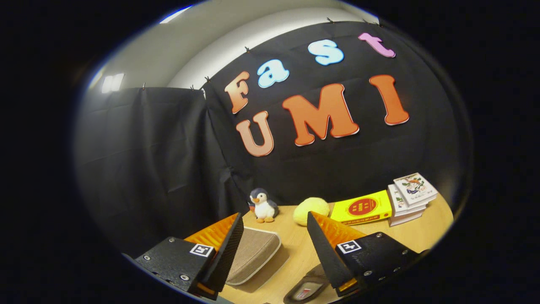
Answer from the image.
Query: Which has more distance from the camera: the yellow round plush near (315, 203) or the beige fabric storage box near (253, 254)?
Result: yellow round plush
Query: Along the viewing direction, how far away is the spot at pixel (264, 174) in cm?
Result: 108
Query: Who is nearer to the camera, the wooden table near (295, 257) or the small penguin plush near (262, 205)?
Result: wooden table
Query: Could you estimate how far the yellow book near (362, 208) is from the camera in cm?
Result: 45
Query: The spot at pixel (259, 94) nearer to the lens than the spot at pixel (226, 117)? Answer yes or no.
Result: yes
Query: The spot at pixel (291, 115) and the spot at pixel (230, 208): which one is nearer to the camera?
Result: spot at pixel (291, 115)
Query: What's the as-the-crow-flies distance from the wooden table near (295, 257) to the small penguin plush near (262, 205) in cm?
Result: 39
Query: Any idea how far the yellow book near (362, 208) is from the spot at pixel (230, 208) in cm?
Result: 105
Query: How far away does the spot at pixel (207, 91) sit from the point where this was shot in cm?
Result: 129
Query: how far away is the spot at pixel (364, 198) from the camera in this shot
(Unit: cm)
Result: 50
